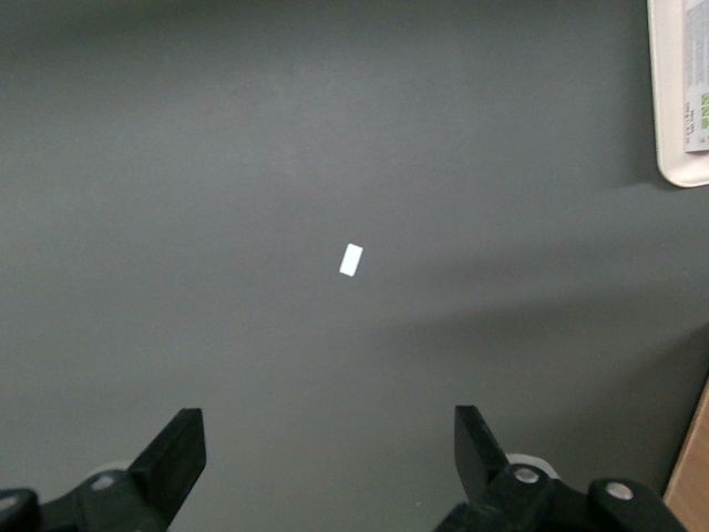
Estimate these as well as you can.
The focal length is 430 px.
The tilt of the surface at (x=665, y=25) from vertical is 89 degrees.
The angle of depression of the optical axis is 77 degrees.
